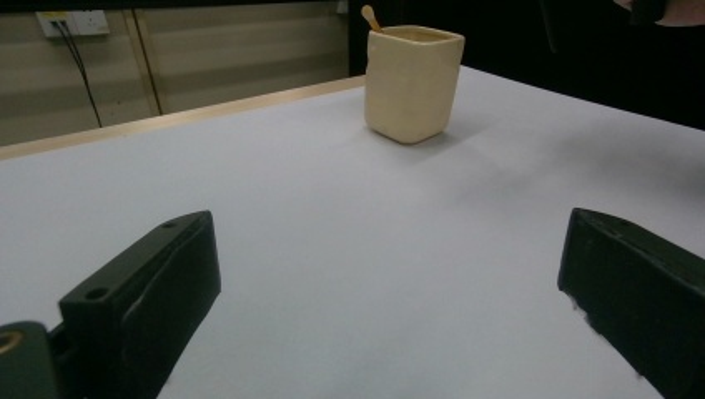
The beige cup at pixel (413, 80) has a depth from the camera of 36 cm.
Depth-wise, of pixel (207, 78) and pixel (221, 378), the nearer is pixel (221, 378).
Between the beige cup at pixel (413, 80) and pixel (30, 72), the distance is 129 cm.
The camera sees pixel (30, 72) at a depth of 108 cm.
